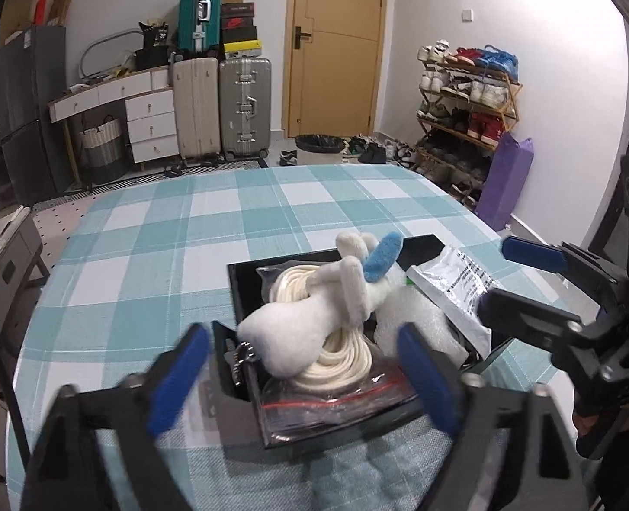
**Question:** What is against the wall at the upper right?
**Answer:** It is a multi-tier rack filled with shoes.

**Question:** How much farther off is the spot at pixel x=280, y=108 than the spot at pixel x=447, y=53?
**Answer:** ~91.4 cm

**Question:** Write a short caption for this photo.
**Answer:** Black grippers with blue pads surround a black box holding a white plush toy, a coiled cord and plastic packets on a table.

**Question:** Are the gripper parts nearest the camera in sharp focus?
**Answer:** No, the gripper parts in the foreground look blurry.

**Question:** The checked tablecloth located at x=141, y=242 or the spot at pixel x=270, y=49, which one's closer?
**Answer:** the checked tablecloth located at x=141, y=242

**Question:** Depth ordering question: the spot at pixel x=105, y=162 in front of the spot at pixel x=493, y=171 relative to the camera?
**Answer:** no

